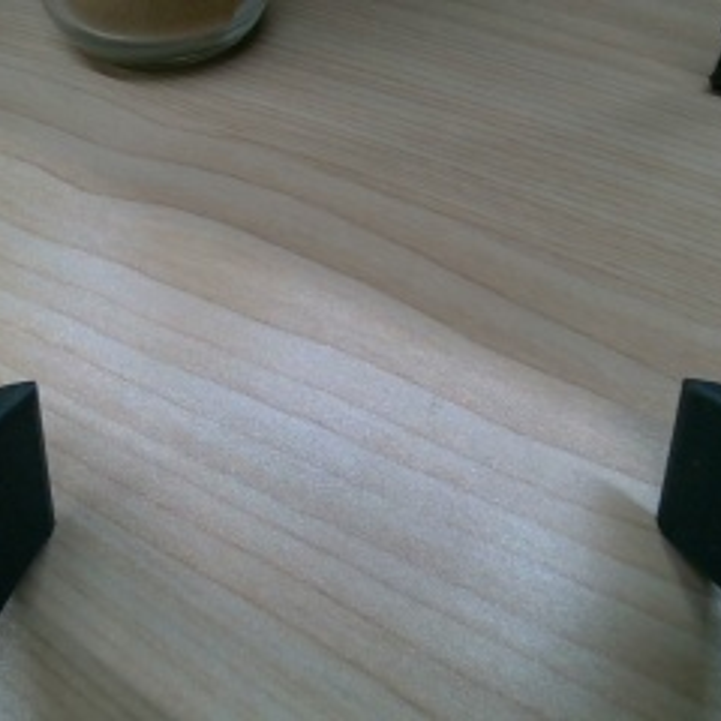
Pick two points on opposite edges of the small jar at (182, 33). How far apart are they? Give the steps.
Real size ~ 4.2 cm
Opposite edges: (67, 33), (247, 33)
Size in pixels = 247 - 67 = 180 px
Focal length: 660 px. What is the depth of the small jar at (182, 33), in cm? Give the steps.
Distance from the camera = focal length * real size / size in pixels = 660 * 4.2 / 180 = 15.4 cm
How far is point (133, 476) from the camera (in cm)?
9.4
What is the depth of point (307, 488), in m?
0.094
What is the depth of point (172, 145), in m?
0.138
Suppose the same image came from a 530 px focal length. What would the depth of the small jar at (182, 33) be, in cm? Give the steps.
Distance from the camera = focal length * real size / size in pixels = 530 * 4.2 / 180 = 12.4 cm
